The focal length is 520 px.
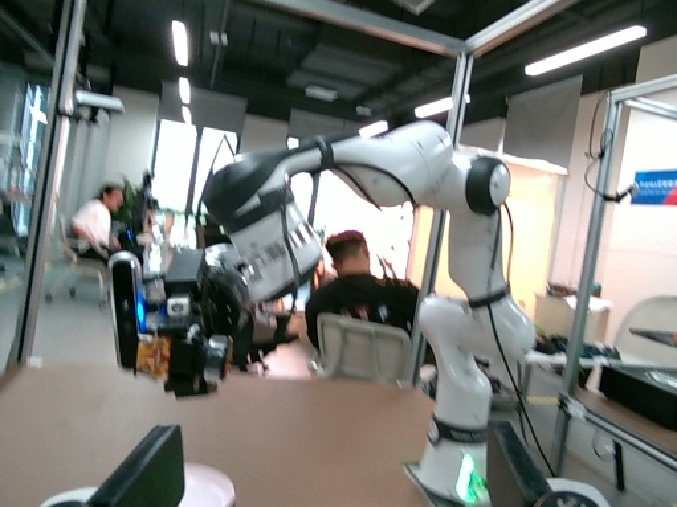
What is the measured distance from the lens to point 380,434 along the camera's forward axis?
51.95 inches

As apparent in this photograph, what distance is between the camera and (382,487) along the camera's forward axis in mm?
1047

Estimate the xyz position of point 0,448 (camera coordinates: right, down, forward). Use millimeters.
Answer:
(-629, 363, 1004)

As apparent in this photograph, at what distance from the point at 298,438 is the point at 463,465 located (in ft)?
1.304

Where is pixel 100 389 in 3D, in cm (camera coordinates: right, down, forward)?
(-61.0, 35.0, 136.1)

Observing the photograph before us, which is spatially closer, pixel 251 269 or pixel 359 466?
pixel 251 269

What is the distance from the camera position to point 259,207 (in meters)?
0.639

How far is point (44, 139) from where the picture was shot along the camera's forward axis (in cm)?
140.6

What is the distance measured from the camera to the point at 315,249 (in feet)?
2.138

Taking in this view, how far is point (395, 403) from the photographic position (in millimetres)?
1583

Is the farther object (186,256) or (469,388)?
(469,388)

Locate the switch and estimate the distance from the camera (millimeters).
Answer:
(154, 355), 548 millimeters

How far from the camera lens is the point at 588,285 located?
77.40 inches

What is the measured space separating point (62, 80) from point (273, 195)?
1.062 metres

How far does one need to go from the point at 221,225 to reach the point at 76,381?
99.5 centimetres

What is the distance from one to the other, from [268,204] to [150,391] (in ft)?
3.150

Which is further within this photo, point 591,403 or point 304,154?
point 591,403

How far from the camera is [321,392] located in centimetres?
159.1
